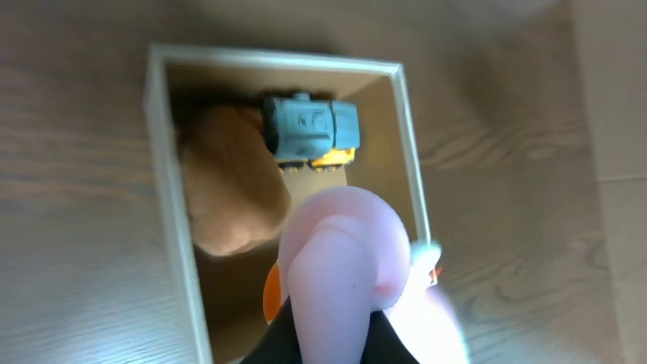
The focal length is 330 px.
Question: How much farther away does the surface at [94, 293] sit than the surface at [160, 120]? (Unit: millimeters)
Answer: ~53 millimetres

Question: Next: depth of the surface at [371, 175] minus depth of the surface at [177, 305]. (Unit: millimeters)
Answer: ~54 millimetres

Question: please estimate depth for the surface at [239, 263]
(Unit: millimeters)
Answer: ~290 millimetres

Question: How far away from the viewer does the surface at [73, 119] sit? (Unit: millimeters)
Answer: ~239 millimetres

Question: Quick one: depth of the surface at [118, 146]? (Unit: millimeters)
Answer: ~252 millimetres

